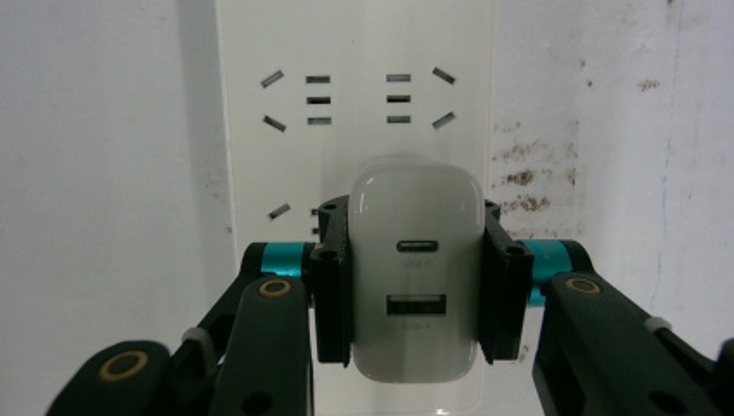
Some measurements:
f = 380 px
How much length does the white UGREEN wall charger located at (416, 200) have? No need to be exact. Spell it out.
five centimetres
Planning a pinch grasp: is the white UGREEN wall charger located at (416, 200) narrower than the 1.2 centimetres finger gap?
nope
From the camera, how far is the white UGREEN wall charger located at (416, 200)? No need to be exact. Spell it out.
eight centimetres
